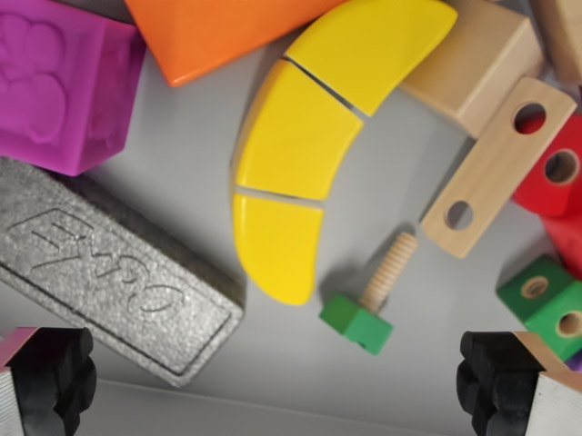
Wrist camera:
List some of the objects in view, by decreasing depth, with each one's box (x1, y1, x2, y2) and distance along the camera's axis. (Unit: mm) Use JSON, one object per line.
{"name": "green block with holes", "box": [498, 255, 582, 361], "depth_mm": 212}
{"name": "red block with hole", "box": [514, 114, 582, 217], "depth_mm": 210}
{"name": "green toy bolt", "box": [320, 233, 418, 355], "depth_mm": 208}
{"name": "green block with holes", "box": [320, 294, 393, 355], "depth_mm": 207}
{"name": "wooden strip with holes", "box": [421, 77, 576, 258], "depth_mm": 206}
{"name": "gray felt eraser", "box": [0, 158, 245, 387], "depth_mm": 196}
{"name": "natural wooden block", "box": [402, 0, 544, 138], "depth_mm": 182}
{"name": "orange block", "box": [125, 0, 346, 86], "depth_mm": 179}
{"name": "purple rubber block", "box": [0, 0, 146, 175], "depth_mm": 154}

